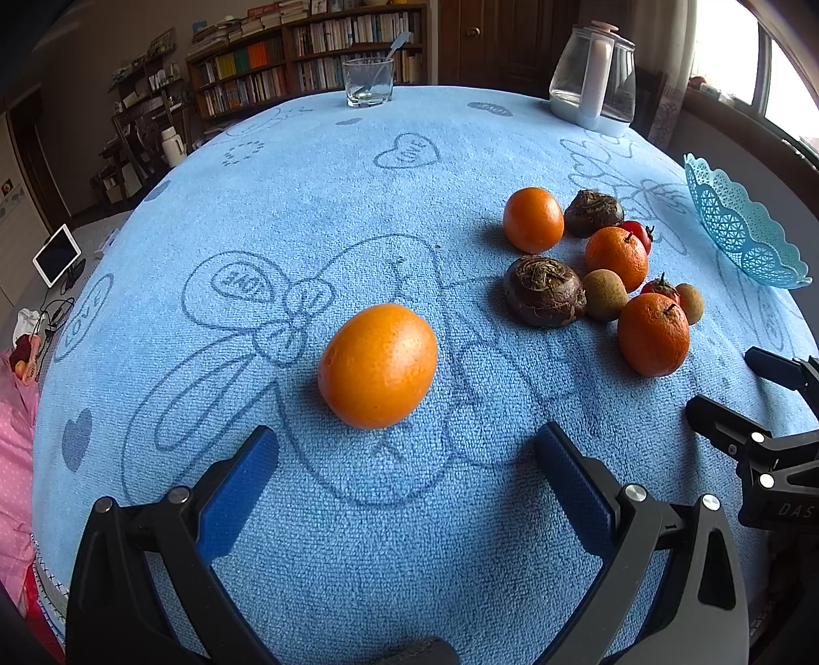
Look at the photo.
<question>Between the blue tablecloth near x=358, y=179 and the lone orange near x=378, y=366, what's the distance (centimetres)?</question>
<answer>18.7</answer>
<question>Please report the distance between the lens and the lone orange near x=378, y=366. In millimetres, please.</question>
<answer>91</answer>
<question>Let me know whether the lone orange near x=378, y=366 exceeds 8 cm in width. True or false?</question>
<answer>False</answer>
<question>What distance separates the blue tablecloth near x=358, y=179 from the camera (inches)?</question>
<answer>8.7</answer>
